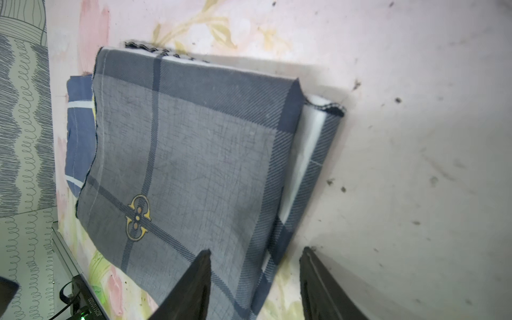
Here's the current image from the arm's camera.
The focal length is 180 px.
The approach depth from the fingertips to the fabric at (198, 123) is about 4.9 cm.
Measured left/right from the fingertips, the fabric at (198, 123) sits 3.7 cm left.
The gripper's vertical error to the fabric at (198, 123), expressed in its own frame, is 5.4 cm up.
